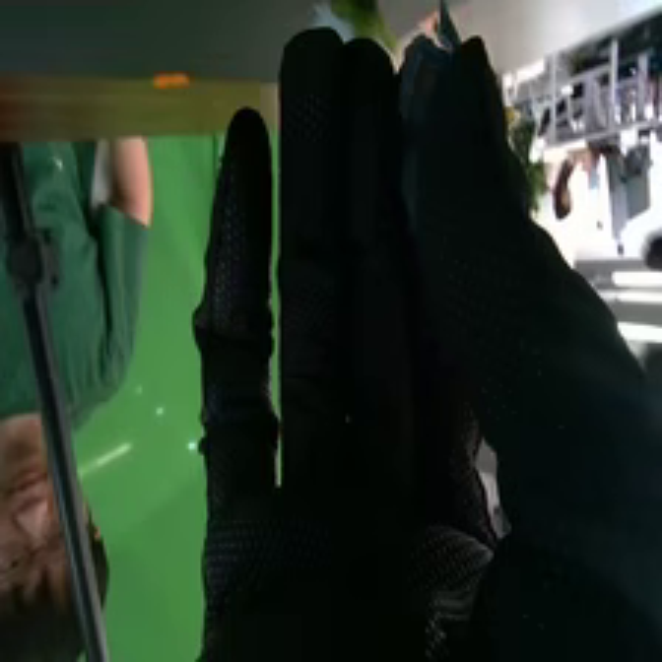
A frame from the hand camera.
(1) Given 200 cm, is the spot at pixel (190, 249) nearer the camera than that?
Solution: Yes.
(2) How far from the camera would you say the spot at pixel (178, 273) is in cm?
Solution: 125.8
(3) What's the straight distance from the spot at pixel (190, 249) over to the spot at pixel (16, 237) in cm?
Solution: 103.2
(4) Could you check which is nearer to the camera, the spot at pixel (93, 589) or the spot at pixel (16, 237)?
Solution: spot at pixel (16, 237)
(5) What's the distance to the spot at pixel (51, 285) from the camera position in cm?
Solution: 32.4
